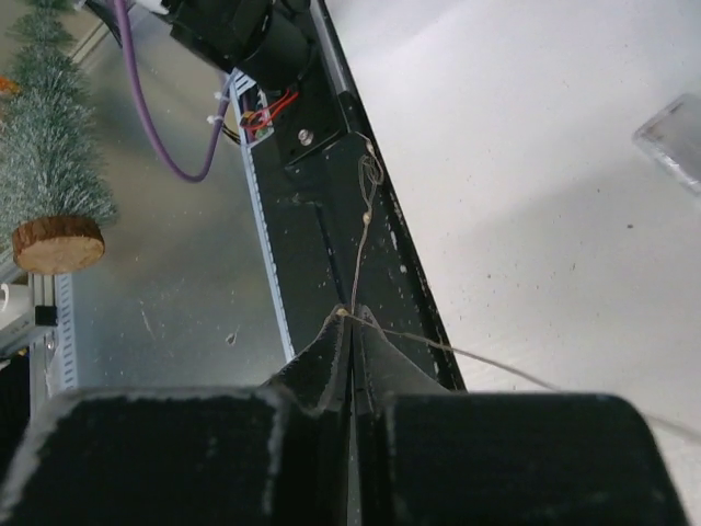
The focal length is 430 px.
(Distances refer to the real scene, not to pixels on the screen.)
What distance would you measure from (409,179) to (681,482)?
25.3 cm

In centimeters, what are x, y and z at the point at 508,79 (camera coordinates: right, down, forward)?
(11.2, -13.6, 30.9)

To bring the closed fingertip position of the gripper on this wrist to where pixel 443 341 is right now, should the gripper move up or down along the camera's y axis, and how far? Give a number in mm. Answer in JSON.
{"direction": "down", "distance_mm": 37}

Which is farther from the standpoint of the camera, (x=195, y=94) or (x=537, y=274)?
(x=195, y=94)

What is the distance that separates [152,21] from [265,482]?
71.4cm

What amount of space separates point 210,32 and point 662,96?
0.303 m

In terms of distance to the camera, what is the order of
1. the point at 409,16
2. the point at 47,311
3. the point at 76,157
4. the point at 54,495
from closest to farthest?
the point at 54,495 → the point at 409,16 → the point at 76,157 → the point at 47,311

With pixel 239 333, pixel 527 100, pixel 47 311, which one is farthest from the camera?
pixel 47 311

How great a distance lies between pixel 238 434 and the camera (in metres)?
0.032

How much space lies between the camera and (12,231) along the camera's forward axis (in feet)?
1.508

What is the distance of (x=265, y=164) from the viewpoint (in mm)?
415

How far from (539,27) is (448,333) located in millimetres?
228

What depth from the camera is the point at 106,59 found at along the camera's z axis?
640 mm

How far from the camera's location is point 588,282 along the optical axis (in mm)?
263

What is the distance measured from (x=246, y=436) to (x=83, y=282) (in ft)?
2.132

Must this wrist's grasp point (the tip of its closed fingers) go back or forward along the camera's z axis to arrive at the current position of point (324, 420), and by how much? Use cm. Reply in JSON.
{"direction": "back", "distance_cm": 10.7}

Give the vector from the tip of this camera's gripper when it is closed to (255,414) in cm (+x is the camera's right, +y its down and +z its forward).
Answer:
(-0.7, -0.5, -11.6)

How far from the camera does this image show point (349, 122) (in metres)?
0.373

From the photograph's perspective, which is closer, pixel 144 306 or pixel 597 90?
pixel 597 90

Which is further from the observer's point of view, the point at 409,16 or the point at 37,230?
the point at 37,230

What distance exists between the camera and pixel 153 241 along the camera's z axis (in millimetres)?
501

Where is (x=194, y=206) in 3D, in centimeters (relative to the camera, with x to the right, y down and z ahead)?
(-17.8, -6.5, 47.2)

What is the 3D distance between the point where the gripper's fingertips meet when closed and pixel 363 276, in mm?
195

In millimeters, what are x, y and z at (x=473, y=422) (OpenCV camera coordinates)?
(9, 12, 33)

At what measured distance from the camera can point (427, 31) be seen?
352 mm

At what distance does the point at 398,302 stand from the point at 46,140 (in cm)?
46.0

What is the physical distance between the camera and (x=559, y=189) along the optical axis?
280 mm
